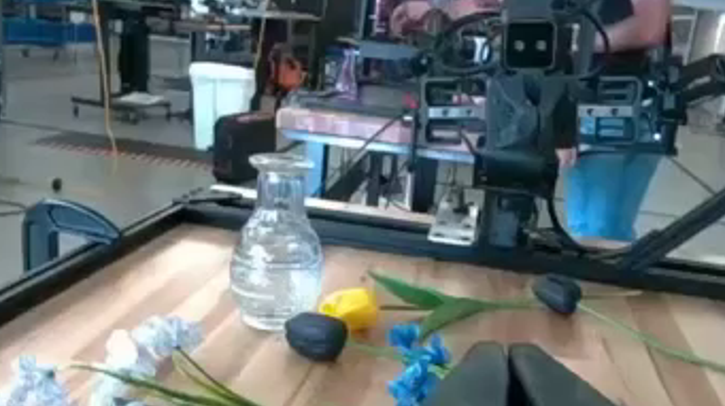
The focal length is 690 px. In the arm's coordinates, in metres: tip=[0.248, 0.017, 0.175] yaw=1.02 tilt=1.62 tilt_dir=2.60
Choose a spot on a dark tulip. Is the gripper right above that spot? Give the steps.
Dark tulip: pixel (313, 330)
Where the gripper would land: below the picture
Offset right in the picture ≈ -0.097 m
Offset up in the picture ≈ 0.370 m
Picture right, in the arm's axes = (cos(yaw), sin(yaw)) = (cos(1.02), sin(1.02)) = (0.523, 0.852)
Picture up, in the arm's axes = (-sin(yaw), cos(yaw)) = (-0.852, 0.523)
Move = offset right × picture right + offset up × picture up = -0.097 × (0.523, 0.852) + 0.370 × (-0.852, 0.523) = (-0.366, 0.111) m
Target = tip + move = (0.248, 0.017) + (-0.366, 0.111) = (-0.118, 0.128) m
Length of the move = √((-0.366)² + 0.111²) = 0.382 m
Lined up (within 0.02 m)? 0.382 ≥ 0.02, so no
